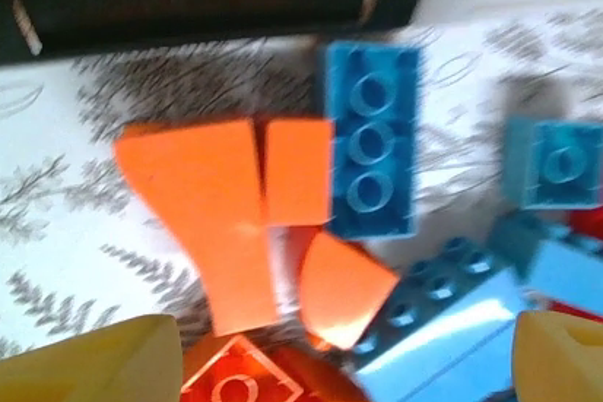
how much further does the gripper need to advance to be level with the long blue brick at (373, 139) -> That'd be 9.7 cm.
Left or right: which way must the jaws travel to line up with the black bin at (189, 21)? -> Left for the black bin at (189, 21).
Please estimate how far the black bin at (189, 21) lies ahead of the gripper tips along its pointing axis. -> About 7.9 cm, forward only.
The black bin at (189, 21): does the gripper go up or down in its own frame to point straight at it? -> Go up.
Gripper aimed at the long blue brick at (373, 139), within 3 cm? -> yes
